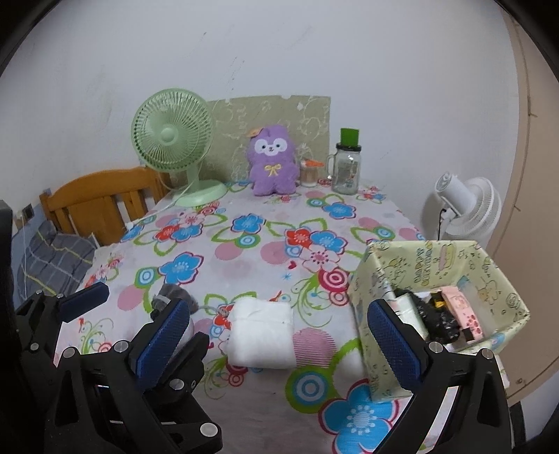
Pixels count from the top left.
Question: If the purple plush toy @ (270, 153) and the white cloth @ (261, 338) were each packed in a box cut exactly to size, which box would the white cloth @ (261, 338) go into, the smaller box or the bigger box?
Answer: The smaller box.

Question: Would it be a mistake to say the purple plush toy @ (270, 153) is bigger than the white cloth @ (261, 338)?
Answer: No.

